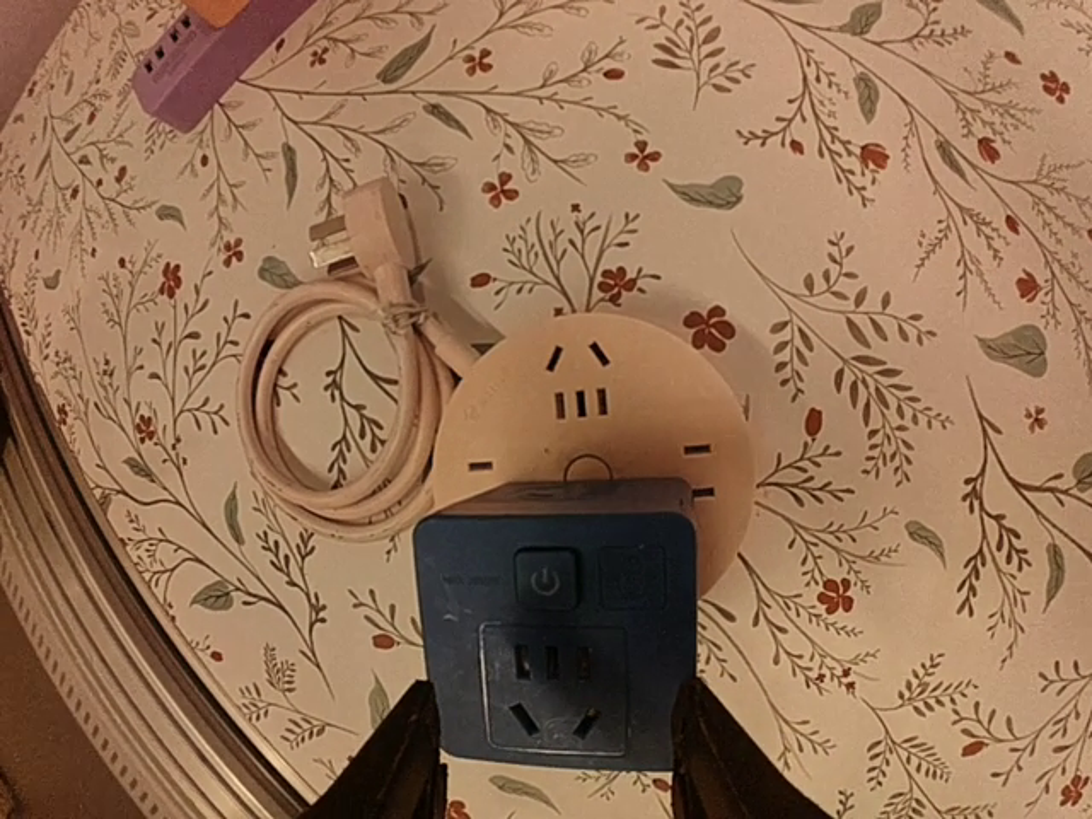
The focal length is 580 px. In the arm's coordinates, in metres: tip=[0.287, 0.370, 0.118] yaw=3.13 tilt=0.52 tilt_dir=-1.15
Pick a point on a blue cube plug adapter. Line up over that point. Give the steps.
Blue cube plug adapter: at (555, 632)
Spot straight below the gripper: (576, 667)
Error right in the image ~ -0.004 m
Error up in the image ~ 0.008 m
Image right, in the arm's axes = (cos(yaw), sin(yaw)) = (cos(3.13), sin(3.13)) = (-1.000, 0.012)
Image up, in the arm's axes = (-sin(yaw), cos(yaw)) = (-0.012, -1.000)
Move = error right * image right + error up * image up = -0.004 * (-1.000, 0.012) + 0.008 * (-0.012, -1.000) = (0.004, -0.008) m
Target = tip + move = (0.287, 0.370) + (0.004, -0.008) = (0.291, 0.362) m
Length of the move = sqrt(0.004**2 + (-0.008)**2) = 0.009 m
Lined up before the move (within 0.02 m)? 0.009 < 0.02, so yes
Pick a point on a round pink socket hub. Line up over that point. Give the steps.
Round pink socket hub: at (589, 400)
Spot straight below the gripper: (576, 667)
Error right in the image ~ -0.007 m (as if seen from straight overhead; perspective puts the point's pixel right of the landing spot)
Error up in the image ~ 0.058 m
Image right, in the arm's axes = (cos(yaw), sin(yaw)) = (cos(3.13), sin(3.13)) = (-1.000, 0.012)
Image up, in the arm's axes = (-sin(yaw), cos(yaw)) = (-0.012, -1.000)
Move = error right * image right + error up * image up = -0.007 * (-1.000, 0.012) + 0.058 * (-0.012, -1.000) = (0.006, -0.058) m
Target = tip + move = (0.287, 0.370) + (0.006, -0.058) = (0.293, 0.312) m
Length of the move = sqrt(0.006**2 + (-0.058)**2) = 0.058 m
Lined up before the move (within 0.02 m)? 0.058 >= 0.02, so no
